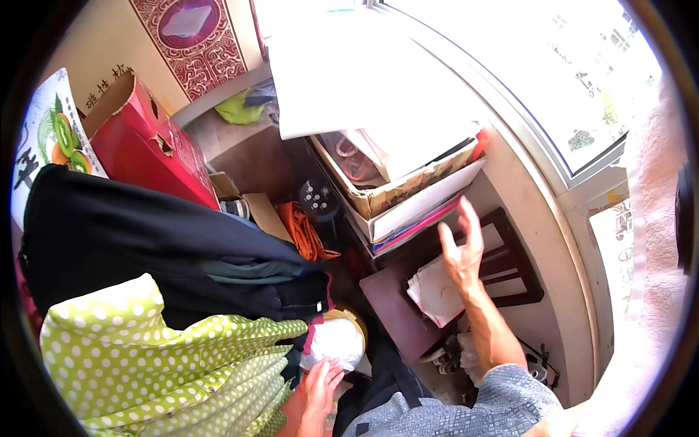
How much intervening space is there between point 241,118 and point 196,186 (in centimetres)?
30.1

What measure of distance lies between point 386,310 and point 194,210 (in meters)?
0.807

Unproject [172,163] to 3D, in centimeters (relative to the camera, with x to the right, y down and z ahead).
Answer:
(-29.7, -9.3, 27.0)

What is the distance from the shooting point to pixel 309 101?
349 mm

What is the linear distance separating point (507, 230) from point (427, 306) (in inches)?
17.35

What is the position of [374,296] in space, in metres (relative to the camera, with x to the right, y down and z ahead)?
(0.085, 0.309, 0.860)

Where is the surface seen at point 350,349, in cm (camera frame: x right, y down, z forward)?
(-1.0, 51.6, 78.2)

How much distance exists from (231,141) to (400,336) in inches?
37.93

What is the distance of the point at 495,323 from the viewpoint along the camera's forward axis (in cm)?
33.5

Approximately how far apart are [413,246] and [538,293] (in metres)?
0.706

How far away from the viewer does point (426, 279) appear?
0.844 metres

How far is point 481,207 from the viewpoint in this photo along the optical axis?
0.604 meters

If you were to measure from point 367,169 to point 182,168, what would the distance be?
0.351 metres

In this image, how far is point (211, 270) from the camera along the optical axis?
9.00 inches

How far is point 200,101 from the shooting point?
484 mm

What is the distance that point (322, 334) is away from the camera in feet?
2.677

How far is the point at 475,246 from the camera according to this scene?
374 millimetres

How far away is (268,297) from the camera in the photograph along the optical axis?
396 mm
